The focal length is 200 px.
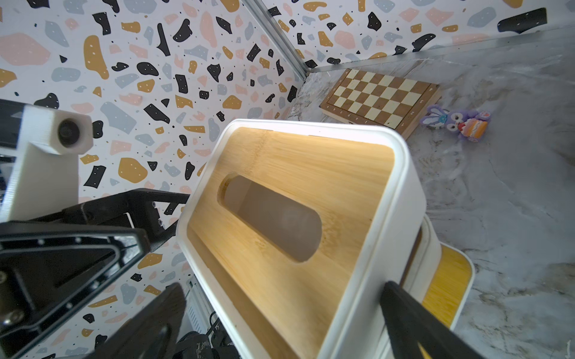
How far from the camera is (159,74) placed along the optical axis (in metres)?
0.500

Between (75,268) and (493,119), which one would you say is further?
(493,119)

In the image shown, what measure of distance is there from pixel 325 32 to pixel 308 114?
0.209 meters

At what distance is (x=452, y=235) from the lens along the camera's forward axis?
0.302 m

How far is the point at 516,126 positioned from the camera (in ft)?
0.990

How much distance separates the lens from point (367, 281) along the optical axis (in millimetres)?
76

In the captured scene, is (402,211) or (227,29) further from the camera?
(227,29)

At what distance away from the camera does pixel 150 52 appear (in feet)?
1.570

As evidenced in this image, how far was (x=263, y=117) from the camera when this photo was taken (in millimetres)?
704

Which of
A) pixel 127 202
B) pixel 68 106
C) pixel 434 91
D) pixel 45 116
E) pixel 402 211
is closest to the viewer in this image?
pixel 402 211

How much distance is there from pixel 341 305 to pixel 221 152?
16.9 centimetres

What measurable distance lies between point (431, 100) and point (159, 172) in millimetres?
652

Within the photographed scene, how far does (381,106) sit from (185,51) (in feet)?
1.633

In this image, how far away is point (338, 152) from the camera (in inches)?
4.33

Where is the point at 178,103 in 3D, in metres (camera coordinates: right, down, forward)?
(-0.281, -0.188, 0.540)

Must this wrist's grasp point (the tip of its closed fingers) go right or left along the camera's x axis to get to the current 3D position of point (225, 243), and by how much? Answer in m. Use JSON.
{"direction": "left", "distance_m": 0.043}

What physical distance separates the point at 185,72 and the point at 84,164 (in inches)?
12.34

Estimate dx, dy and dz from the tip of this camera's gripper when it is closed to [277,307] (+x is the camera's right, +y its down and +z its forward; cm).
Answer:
(-0.4, 0.9, 0.4)

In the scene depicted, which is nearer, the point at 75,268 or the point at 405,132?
the point at 75,268

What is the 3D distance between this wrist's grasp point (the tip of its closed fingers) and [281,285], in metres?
0.007

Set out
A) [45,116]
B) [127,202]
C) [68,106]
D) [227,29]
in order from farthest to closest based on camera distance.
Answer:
[227,29] → [68,106] → [127,202] → [45,116]

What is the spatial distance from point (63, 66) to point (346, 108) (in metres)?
0.605

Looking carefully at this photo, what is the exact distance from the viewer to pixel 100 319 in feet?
1.789

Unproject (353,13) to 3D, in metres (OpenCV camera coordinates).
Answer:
(0.168, -0.366, 0.478)

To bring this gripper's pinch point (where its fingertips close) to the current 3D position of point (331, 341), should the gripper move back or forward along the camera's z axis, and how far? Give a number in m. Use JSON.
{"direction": "back", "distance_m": 0.020}

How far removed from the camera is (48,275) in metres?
0.114

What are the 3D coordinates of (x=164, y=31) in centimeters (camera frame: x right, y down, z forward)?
(-28.6, -33.1, 48.3)
